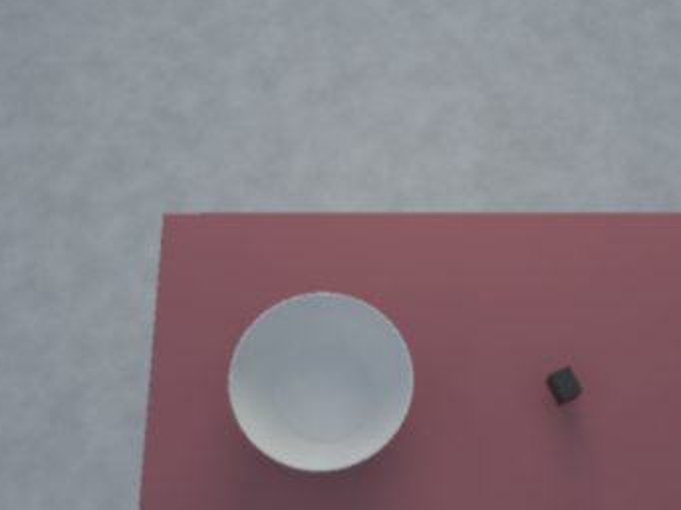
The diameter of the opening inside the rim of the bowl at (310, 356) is 6 inches.
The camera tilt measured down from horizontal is 67°.
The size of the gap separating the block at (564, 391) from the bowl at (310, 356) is 5 inches.
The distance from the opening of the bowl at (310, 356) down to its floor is 2 inches.
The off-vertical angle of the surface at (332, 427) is 90°.
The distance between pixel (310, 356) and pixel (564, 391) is 9 inches.
